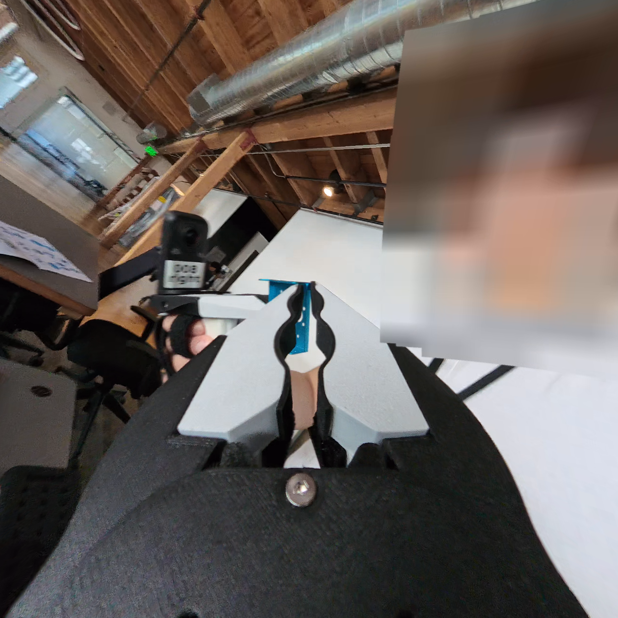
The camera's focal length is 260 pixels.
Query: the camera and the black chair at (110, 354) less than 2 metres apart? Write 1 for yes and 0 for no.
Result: 1
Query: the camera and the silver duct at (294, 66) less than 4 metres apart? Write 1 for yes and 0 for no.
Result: 1
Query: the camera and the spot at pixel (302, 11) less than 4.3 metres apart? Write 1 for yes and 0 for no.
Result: 1
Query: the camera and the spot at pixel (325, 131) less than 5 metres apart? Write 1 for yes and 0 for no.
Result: 1
